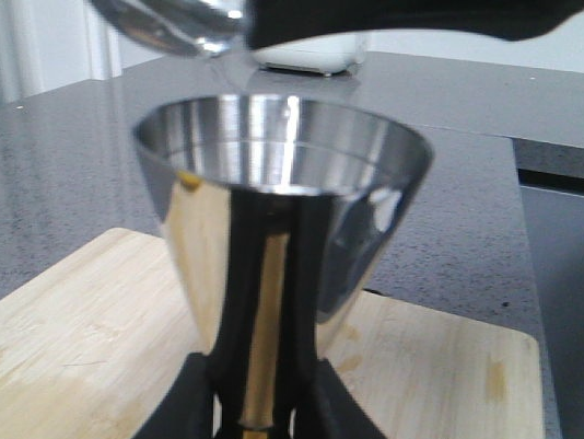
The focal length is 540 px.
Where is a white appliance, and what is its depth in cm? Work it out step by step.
Pixel: (327, 55)
Edges: (262, 65), (366, 49)
Span in pixels = √((366 - 262)² + (65 - 49)²) = 105 px
True span ≈ 19.3 cm
Distance from the camera = focal length · true span / span in pixels = 540 · 19.3 / 105 = 99.3 cm
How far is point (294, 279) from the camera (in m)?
0.078
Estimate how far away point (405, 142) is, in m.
0.110
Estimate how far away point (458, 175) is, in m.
0.572
